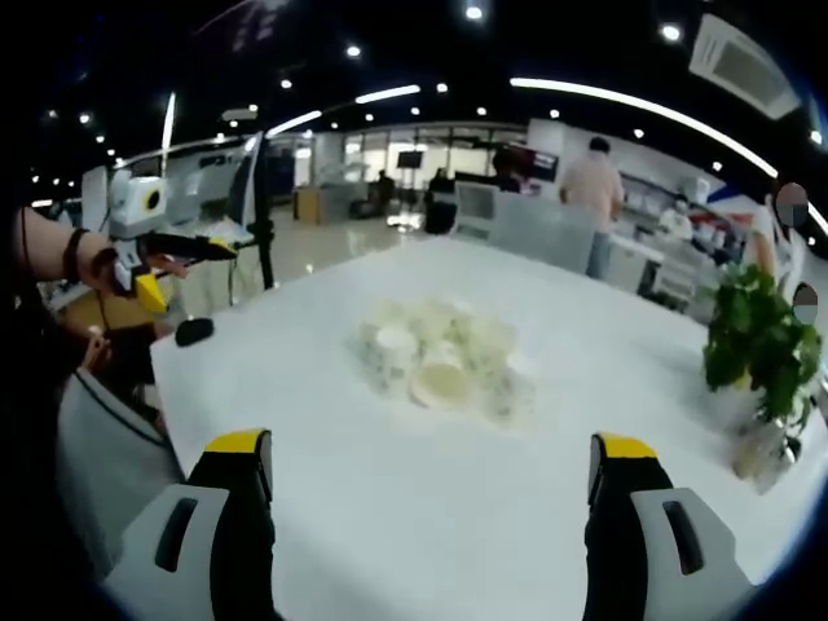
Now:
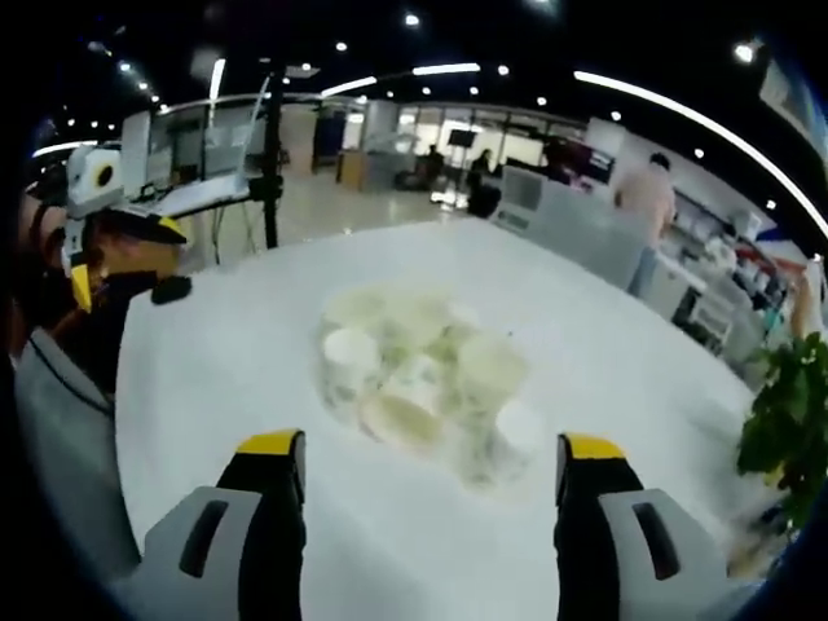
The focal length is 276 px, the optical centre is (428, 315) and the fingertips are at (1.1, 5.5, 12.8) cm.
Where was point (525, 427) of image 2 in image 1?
[527, 365]
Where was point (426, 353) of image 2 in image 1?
[443, 339]
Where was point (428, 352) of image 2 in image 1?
[445, 338]
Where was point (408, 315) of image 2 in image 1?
[425, 313]
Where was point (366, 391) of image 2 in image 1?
[412, 368]
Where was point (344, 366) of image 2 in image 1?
[395, 351]
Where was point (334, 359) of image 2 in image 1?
[387, 346]
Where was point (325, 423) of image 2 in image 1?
[378, 403]
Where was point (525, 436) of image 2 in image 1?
[529, 370]
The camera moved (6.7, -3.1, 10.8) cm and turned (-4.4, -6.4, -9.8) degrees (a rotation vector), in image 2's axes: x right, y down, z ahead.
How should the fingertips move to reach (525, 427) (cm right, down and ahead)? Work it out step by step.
Same point in image 1: (527, 365)
Lens distortion: too large to triangulate
Depth ≈ 19.6 cm
Right of the camera ≈ 7.7 cm
Down from the camera ≈ 8.9 cm
Offset = (right, down, depth) − fingertips = (7.7, 8.9, 19.6) − (1.1, 5.5, 12.8) = (6.6, 3.4, 6.8) cm
Between the fingers? no
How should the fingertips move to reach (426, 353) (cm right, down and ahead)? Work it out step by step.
Same point in image 1: (443, 339)
Lens distortion: small
Without the rotation = (443, 339) rotated by (4.4, 6.4, 9.8) degrees = (471, 323)
Shift in x = 471 − 426 = 45 px
Pixels from centre = 471 − 428 = 43 px
Depth = (focal length × move right − pixels from centre × move ahead) ÷ shift = (276 × 6.7 − 43 × 10.8) ÷ 45 = (1849.2 − 464.4) ÷ 45 = 1384.8 ÷ 45 = 30.8 cm
Right of the camera = (x − centre x) × depth ÷ focal length = (426 − 428) × 30.8 ÷ 276 = -0.2 cm
Down from the camera = (y − centre y) × depth ÷ focal length = (353 − 315) × 30.8 ÷ 276 = 4.2 cm
Offset = (right, down, depth) − fingertips = (-0.2, 4.2, 30.8) − (1.1, 5.5, 12.8) = (-1.3, -1.3, 18.0) cm
Between the fingers? no
